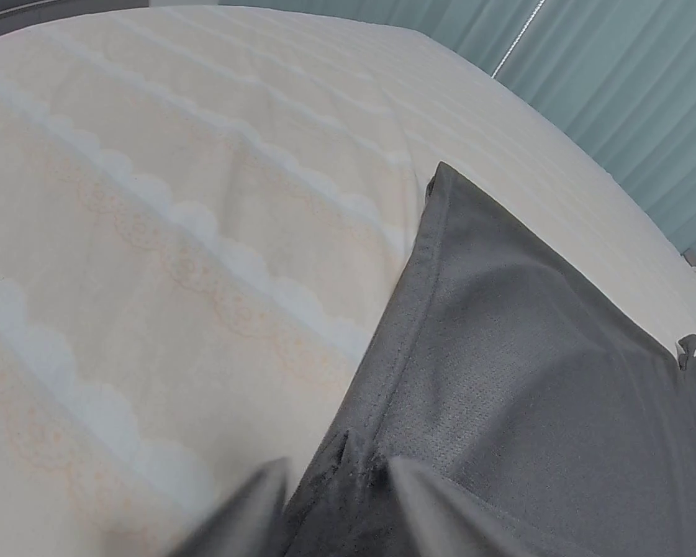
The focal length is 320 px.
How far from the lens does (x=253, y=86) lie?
0.769 feet

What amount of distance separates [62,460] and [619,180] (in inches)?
72.96

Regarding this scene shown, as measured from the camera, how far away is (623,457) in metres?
0.139

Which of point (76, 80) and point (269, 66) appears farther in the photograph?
point (269, 66)

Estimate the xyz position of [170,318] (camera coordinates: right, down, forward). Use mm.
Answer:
(-63, 13, 104)

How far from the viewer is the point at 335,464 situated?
9.0cm

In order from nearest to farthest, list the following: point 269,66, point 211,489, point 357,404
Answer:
1. point 211,489
2. point 357,404
3. point 269,66

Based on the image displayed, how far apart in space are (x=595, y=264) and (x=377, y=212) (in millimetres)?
288

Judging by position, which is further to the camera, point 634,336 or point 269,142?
point 634,336

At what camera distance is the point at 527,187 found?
13.46 inches

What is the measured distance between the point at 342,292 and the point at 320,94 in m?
0.215

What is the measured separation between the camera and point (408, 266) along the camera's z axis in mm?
160

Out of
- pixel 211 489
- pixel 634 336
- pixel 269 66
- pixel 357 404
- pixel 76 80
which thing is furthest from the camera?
pixel 269 66

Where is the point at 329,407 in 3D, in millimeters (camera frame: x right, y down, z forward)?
(-7, 46, 110)

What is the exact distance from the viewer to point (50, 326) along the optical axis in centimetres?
8.4

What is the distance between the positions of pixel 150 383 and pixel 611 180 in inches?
53.28

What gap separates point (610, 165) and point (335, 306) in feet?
5.597

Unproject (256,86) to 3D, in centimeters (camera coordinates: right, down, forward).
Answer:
(-7.3, -15.7, 23.6)

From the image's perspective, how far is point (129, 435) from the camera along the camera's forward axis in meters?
0.078

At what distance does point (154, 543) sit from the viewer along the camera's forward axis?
0.064m

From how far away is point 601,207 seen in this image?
51.2 centimetres

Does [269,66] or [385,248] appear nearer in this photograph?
[385,248]

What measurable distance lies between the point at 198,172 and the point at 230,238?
0.155ft
